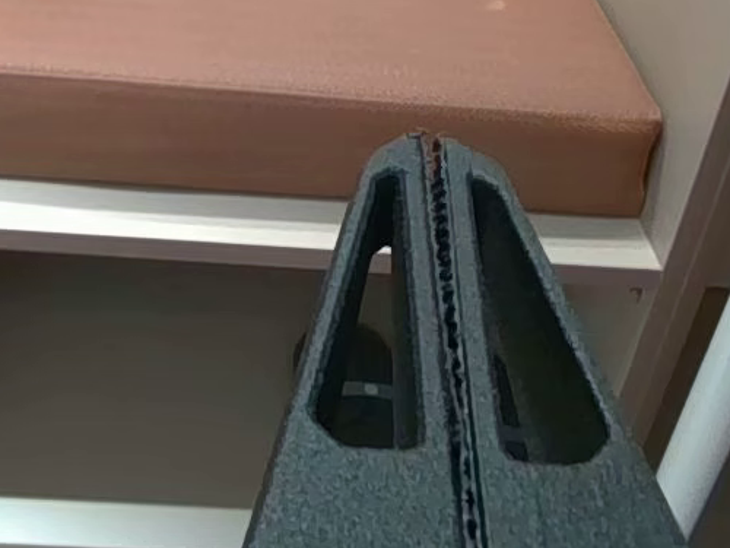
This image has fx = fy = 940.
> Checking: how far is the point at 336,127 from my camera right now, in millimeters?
approximately 634 millimeters
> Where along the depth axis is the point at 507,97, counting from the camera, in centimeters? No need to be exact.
approximately 64 centimeters
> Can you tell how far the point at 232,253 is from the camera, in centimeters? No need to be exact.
approximately 63 centimeters
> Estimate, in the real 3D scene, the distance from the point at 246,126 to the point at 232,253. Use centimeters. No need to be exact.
approximately 9 centimeters
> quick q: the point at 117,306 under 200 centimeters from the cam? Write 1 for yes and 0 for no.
1
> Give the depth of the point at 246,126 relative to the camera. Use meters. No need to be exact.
approximately 0.63 meters
